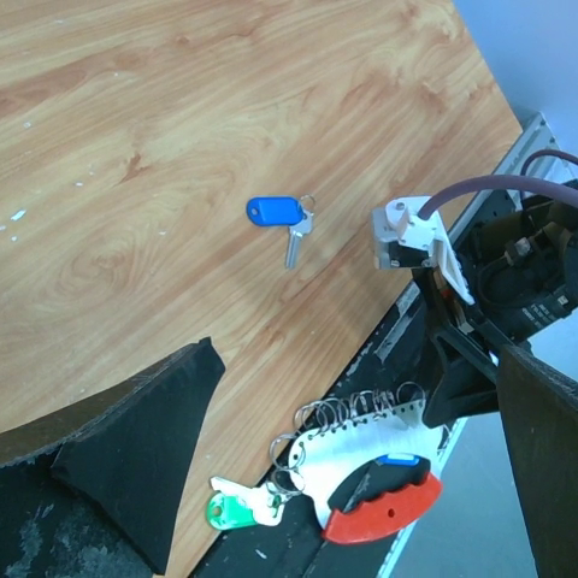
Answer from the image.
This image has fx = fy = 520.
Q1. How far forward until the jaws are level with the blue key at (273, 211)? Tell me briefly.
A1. 21 centimetres in the pointing direction.

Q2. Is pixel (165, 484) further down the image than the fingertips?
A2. Yes.

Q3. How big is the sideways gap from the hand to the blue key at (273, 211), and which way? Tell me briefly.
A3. About 6 centimetres to the left.

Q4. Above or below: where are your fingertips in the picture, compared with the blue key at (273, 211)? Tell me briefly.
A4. In the picture, the fingertips are below the blue key at (273, 211).

